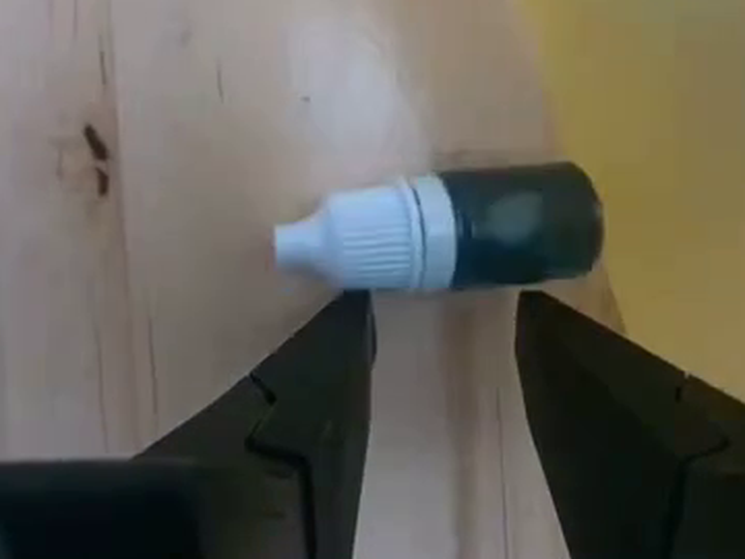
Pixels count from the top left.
(1) From the wrist cam's point of view, where is the dark food coloring bottle at (485, 226) relative to the gripper's aim, horizontally and vertically, in mm? Number only. Use signs: + is right and up.
Solution: (5, 18)
